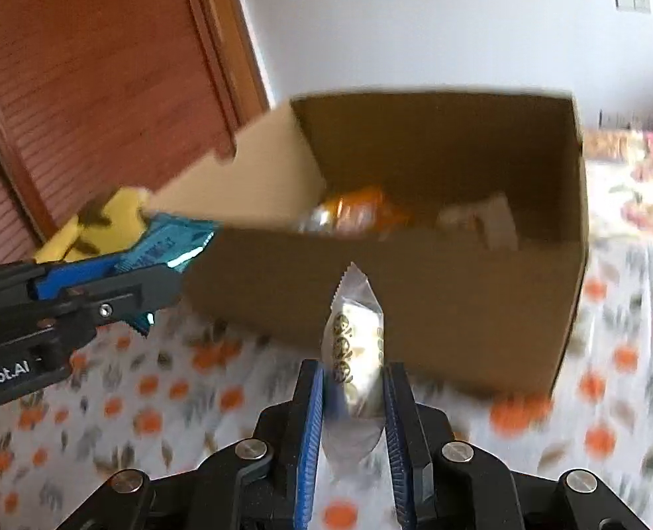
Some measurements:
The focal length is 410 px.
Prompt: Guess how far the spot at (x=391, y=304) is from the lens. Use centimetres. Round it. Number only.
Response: 22

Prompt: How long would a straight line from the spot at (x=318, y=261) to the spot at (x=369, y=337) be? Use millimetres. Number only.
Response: 107

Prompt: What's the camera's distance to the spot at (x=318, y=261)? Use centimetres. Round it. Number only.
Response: 22

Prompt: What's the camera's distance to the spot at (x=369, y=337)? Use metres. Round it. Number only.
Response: 0.12

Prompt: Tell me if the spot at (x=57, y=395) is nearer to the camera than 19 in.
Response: yes

